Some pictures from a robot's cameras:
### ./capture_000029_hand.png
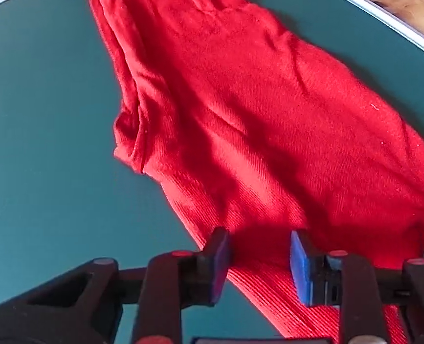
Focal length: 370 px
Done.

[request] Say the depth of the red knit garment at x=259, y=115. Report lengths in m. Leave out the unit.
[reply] 0.217
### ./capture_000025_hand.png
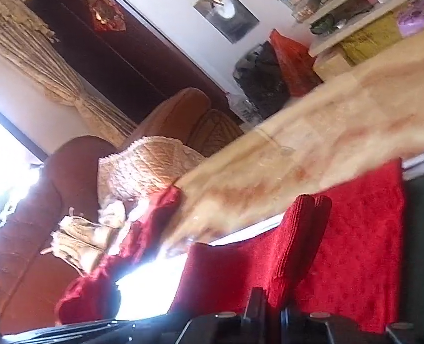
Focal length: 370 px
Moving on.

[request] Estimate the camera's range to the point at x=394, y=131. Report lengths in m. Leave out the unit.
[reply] 0.321
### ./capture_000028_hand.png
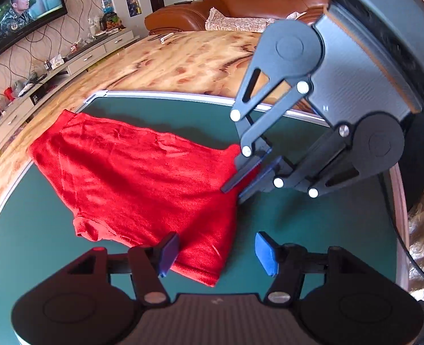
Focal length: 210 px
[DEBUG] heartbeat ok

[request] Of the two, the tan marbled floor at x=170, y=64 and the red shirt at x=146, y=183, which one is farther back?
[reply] tan marbled floor
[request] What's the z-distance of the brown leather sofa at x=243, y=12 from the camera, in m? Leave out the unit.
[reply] 1.426
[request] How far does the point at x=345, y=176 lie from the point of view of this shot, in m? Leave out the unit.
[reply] 0.125
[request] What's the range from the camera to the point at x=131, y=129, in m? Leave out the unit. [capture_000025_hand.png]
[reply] 2.829
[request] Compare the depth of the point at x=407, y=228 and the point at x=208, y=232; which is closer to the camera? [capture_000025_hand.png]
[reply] point at x=407, y=228
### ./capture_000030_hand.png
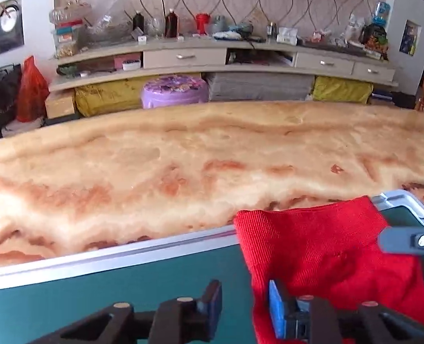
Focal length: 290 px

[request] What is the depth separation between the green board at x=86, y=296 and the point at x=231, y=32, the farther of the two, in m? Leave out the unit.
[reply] 1.443
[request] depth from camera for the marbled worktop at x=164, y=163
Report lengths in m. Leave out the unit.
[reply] 0.323
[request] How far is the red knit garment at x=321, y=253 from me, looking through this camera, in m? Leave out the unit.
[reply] 0.180
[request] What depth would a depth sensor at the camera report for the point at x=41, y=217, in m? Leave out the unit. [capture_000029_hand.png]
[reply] 0.191
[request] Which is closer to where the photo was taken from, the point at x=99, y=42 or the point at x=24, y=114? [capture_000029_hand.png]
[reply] point at x=24, y=114
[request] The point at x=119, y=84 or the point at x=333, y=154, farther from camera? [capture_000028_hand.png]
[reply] point at x=119, y=84
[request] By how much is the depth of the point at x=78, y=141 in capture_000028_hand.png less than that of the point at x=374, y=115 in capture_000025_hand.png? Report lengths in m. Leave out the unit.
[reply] 0.088
